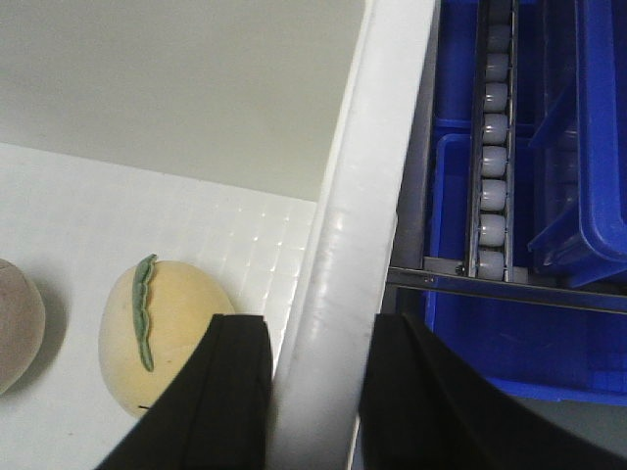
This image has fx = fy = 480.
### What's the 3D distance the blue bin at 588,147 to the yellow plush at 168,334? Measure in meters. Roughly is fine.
About 0.25 meters

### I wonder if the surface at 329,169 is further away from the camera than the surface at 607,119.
Nope

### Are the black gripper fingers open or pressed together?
The gripper fingers are open, with a gap between them.

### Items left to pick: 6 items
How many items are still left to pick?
There are 6 items left to pick.

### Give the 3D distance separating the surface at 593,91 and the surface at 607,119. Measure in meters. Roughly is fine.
About 0.02 meters

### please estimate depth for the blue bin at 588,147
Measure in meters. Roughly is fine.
About 0.28 meters

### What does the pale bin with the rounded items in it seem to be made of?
It seems to be made of smooth plastic.

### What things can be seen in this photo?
In view are black gripper fingers, a pale bin holding a yellow item with a green strip and a brownish-grey rounded item, blue bins, and a track of small rollers.

